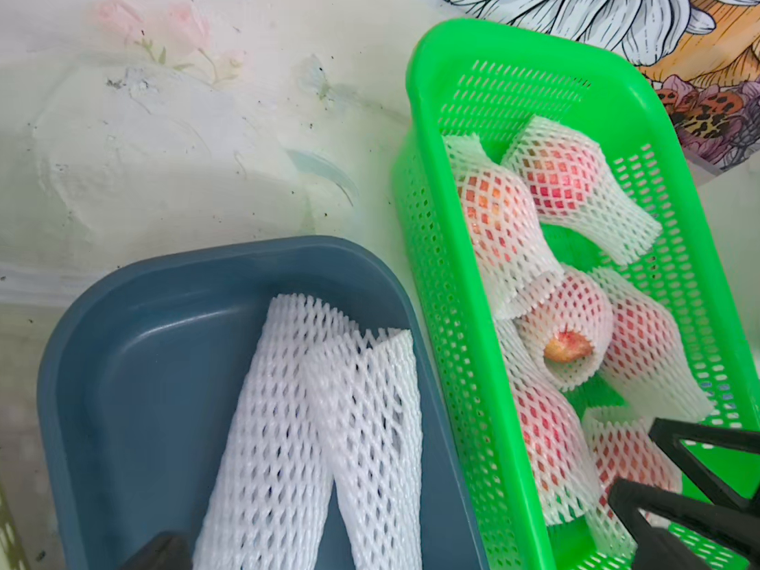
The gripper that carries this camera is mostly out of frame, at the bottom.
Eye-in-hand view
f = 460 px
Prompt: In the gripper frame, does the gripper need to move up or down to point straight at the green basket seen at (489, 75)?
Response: up

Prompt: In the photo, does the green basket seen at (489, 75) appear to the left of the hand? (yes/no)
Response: no

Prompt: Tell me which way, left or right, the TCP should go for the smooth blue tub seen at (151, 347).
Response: left

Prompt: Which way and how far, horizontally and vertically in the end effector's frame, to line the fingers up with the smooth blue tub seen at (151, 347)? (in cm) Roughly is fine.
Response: 14 cm left and 4 cm down

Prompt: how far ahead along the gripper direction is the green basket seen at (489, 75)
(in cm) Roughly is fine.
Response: 29 cm

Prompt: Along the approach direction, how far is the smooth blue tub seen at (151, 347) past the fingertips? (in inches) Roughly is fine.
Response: 6 in

